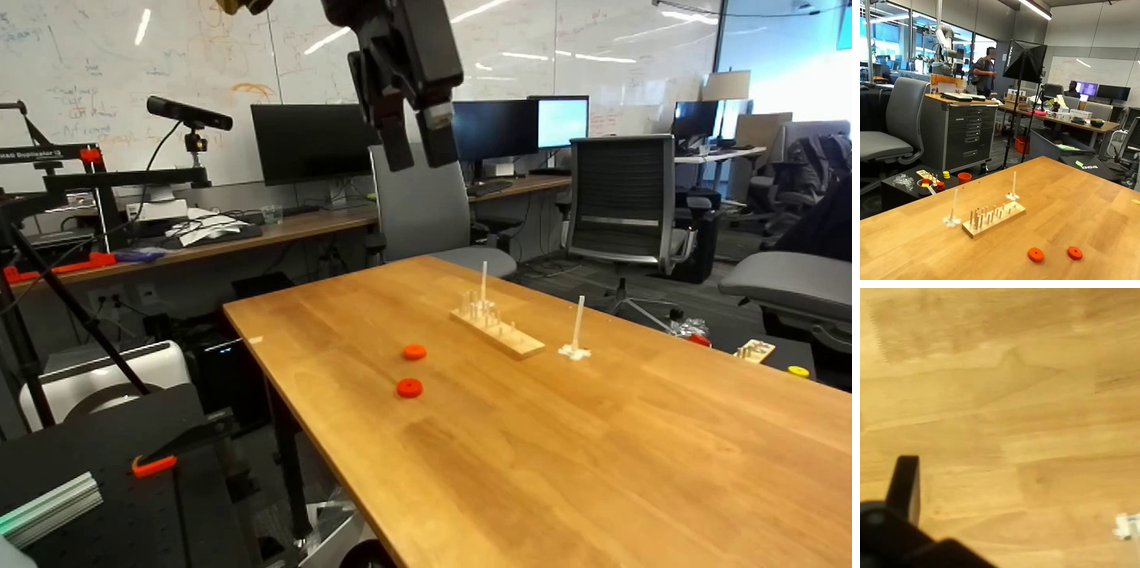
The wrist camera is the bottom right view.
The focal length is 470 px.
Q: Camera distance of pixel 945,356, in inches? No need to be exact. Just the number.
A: 20
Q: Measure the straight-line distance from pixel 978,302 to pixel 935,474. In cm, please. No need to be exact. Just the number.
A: 23
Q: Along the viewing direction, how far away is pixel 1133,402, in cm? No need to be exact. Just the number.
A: 53
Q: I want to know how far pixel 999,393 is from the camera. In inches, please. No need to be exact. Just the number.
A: 21
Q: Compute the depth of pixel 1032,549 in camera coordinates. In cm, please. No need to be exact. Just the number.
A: 65
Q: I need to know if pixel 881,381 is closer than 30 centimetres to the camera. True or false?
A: false
